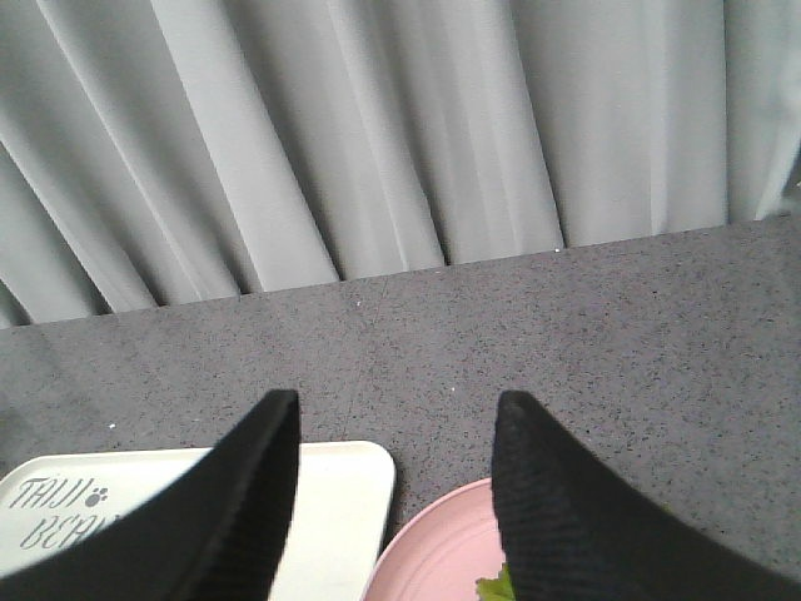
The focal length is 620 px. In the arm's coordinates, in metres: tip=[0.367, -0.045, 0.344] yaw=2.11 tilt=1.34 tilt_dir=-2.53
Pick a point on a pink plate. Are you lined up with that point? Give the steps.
Pink plate: pixel (446, 550)
Going straight down, the gripper lands: below the image
Error right in the image ≈ -0.046 m
Error up in the image ≈ 0.141 m
Image right, in the arm's axes = (cos(yaw), sin(yaw)) = (cos(2.11), sin(2.11)) = (-0.513, 0.858)
Image up, in the arm's axes = (-sin(yaw), cos(yaw)) = (-0.858, -0.513)
Move = error right * image right + error up * image up = -0.046 * (-0.513, 0.858) + 0.141 * (-0.858, -0.513) = (-0.097, -0.112) m
New position = tip + move = (0.367, -0.045) + (-0.097, -0.112) = (0.270, -0.157) m
Distance to move = sqrt((-0.097)^2 + (-0.112)^2) = 0.148 m
Lined up (within 0.02 m)? 0.148 >= 0.02, so no
